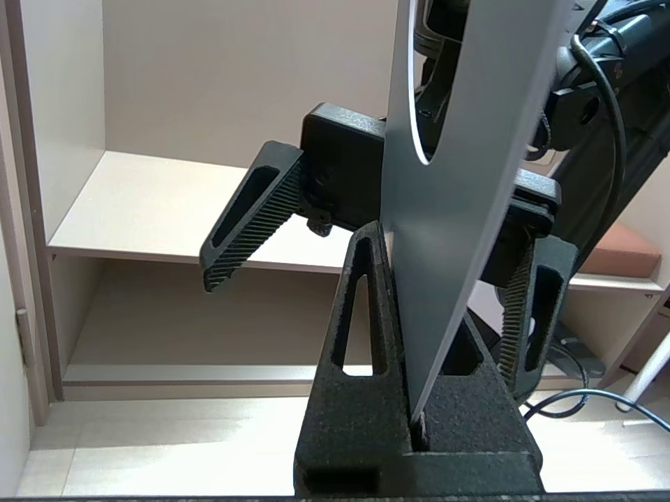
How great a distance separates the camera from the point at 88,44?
975 mm

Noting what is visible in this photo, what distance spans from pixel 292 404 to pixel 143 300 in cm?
49.4

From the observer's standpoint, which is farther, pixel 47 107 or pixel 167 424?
pixel 167 424

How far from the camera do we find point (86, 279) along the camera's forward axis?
1.117 meters

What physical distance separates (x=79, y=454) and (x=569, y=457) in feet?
3.979

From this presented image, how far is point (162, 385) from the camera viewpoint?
3.411ft

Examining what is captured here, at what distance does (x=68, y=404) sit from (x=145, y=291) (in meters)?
0.349

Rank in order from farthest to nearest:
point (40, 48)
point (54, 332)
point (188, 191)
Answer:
point (188, 191) → point (54, 332) → point (40, 48)

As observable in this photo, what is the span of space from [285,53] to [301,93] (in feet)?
0.347

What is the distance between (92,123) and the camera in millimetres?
1057

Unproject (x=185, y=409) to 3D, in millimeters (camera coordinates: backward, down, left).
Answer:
(-1044, 366, 343)

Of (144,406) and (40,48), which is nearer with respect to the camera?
(40,48)

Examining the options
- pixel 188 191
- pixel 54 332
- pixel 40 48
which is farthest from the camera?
pixel 188 191

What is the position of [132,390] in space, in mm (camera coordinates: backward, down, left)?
(-1030, 318, 459)

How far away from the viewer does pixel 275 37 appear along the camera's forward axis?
44.73 inches

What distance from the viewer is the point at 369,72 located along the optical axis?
3.985 feet

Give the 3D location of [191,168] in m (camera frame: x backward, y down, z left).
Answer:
(-1.227, -0.222, 0.384)

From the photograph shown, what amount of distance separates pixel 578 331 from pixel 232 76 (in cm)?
137.4

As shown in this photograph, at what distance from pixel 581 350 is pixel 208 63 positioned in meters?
1.448

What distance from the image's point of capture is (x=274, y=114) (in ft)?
4.036

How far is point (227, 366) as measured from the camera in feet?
3.644

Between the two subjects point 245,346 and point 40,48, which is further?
point 245,346

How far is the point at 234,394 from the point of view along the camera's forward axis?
1.095 meters
